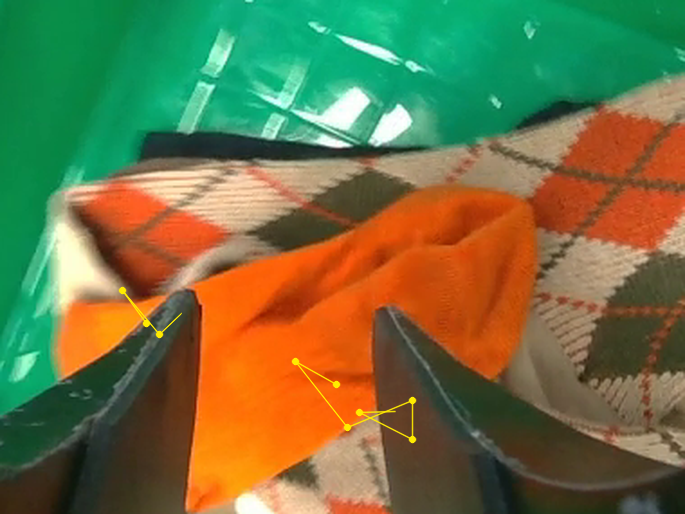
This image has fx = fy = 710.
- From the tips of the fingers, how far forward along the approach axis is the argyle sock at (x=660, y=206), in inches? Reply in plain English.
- Measured along the approach axis, the fingertips are short of the argyle sock at (x=660, y=206) by 1.2in.
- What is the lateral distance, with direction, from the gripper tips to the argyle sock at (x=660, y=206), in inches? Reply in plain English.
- Lining my fingers up with the argyle sock at (x=660, y=206) takes a sideways move of 3.6in right.
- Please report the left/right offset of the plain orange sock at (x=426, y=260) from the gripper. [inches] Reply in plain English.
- Relative to the jaws, the side-to-side position of the plain orange sock at (x=426, y=260) is 1.3in right.
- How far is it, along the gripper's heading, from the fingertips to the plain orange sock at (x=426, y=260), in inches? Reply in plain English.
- In the pointing direction, the distance still to close between the jaws and the plain orange sock at (x=426, y=260) is 0.6in.
